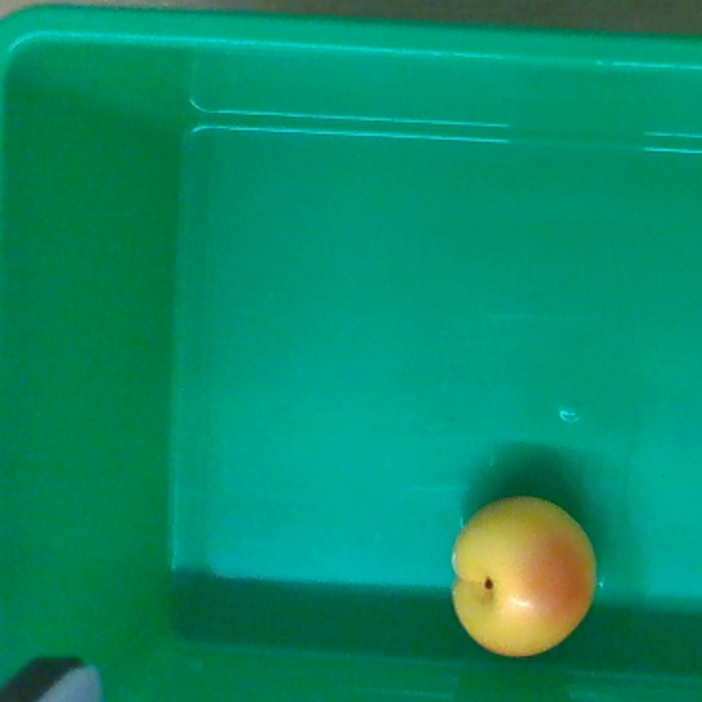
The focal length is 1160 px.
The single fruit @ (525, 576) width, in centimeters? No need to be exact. 6 centimeters
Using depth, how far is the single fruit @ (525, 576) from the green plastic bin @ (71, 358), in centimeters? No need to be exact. 19 centimeters
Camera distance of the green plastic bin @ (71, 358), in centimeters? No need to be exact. 43 centimeters
